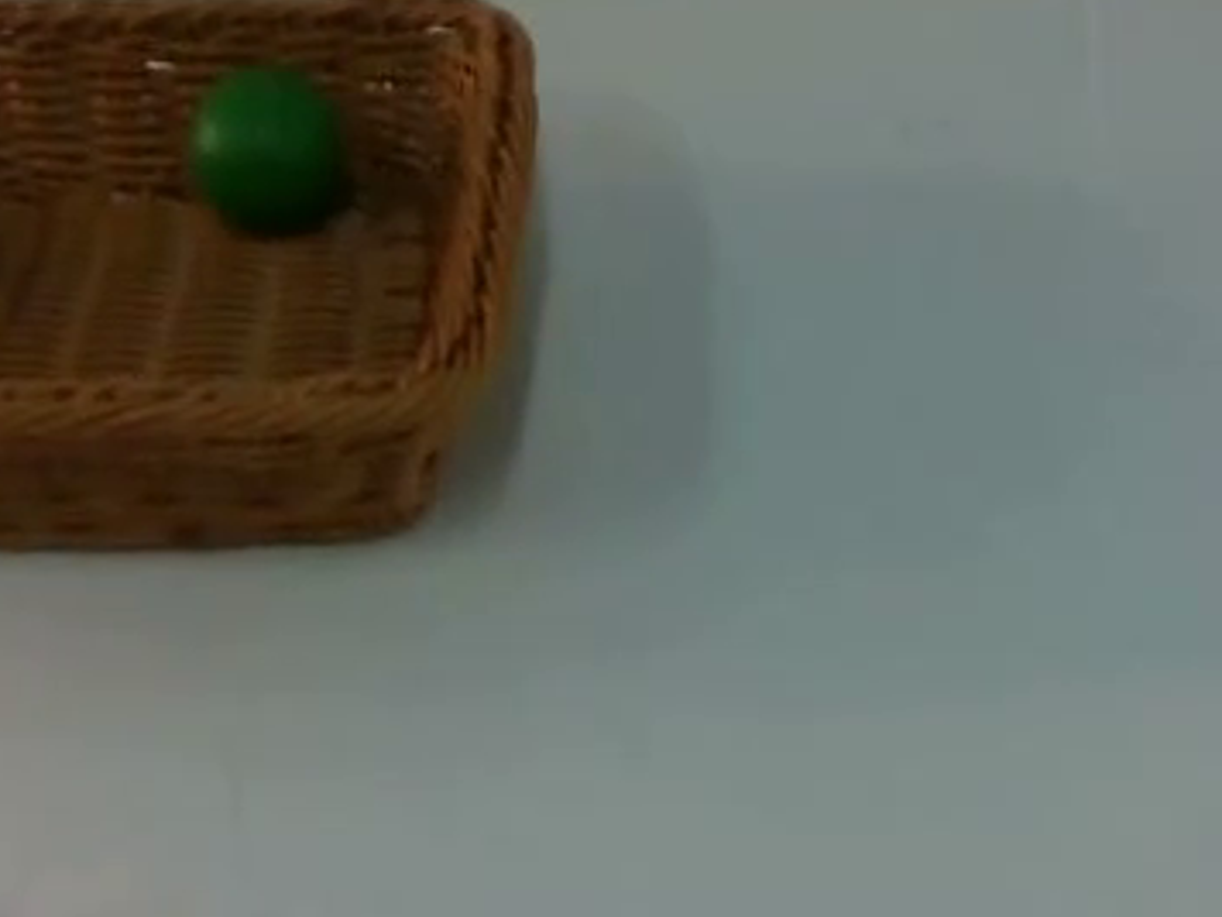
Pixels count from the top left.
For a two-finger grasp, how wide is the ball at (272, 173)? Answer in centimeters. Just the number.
4.3
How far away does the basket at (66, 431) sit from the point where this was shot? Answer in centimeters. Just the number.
49.4
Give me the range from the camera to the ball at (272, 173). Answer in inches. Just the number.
23.5
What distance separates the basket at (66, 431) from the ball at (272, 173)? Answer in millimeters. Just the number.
138
